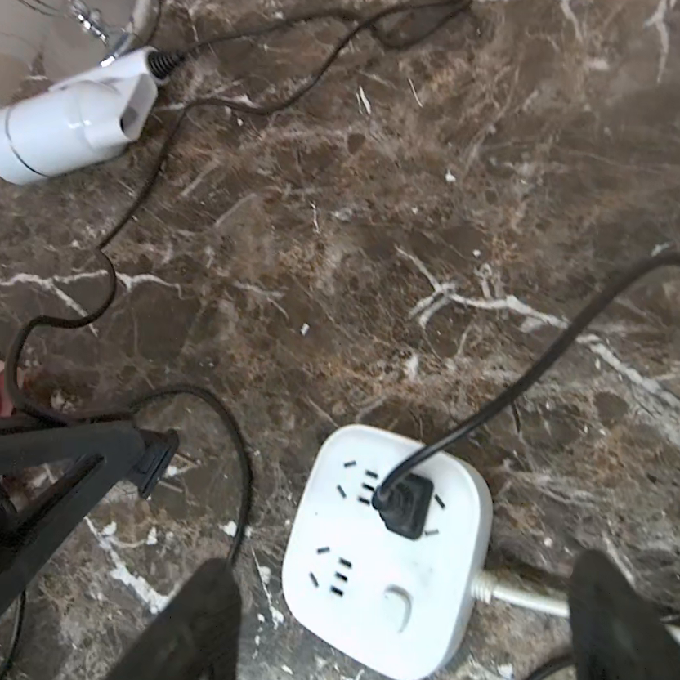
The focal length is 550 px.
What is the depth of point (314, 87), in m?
0.449
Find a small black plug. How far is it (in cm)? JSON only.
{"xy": [405, 503], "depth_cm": 27.0}
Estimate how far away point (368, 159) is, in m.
0.402
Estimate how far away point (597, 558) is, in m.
0.089
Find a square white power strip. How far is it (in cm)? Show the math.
Pixel: (378, 588)
Opposite edges: (294, 522), (473, 582)
Size in pixels = √((473 − 294)² + (582 − 522)²) = 189 px
True size ≈ 9.9 cm
Distance from the camera = focal length × true size ÷ size in pixels = 550 × 9.9 ÷ 189 = 28.8 cm
